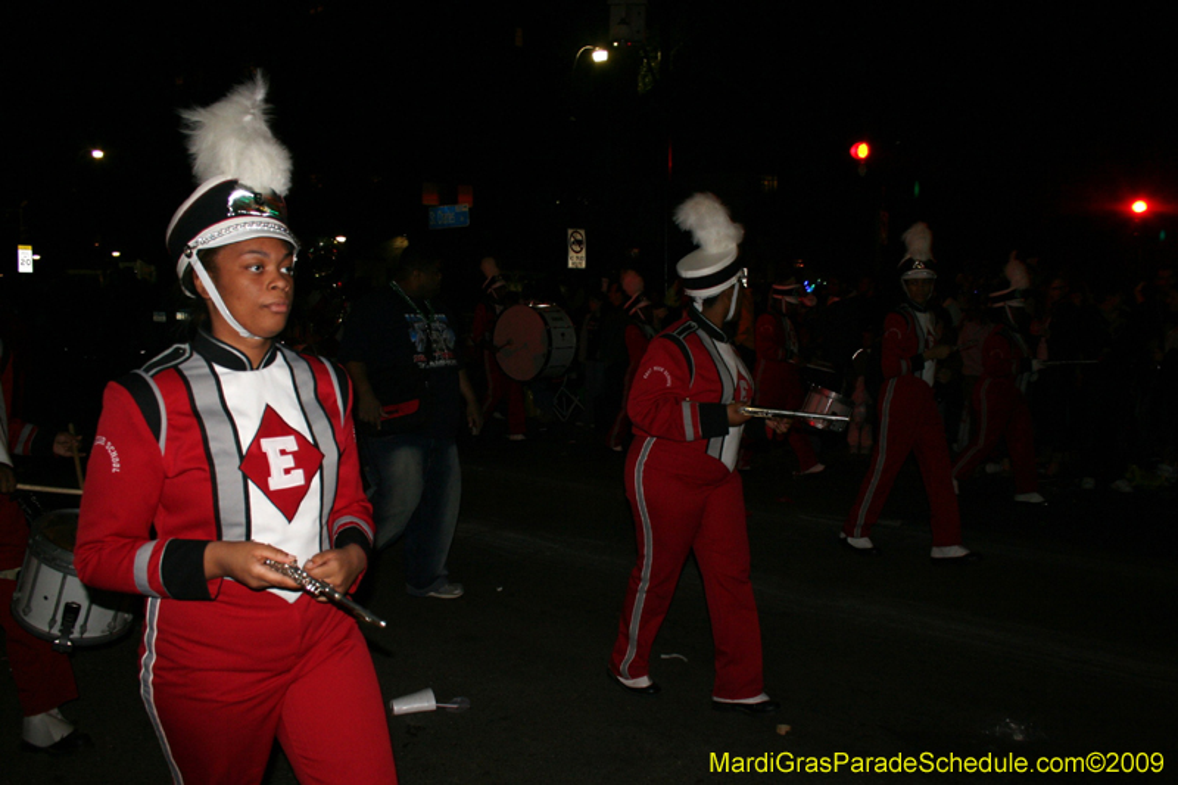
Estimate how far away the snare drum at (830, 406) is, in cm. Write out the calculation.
Edge pixels: (803, 401), (849, 418)
Physical size ~ 25.0 cm
Apparent size = sqrt((849 - 803)**2 + (418 - 401)**2) = 49 px
Focal length ~ 900 px
Distance = focal length * physical size / apparent size = 900 * 25.0 / 49 = 459.2 cm
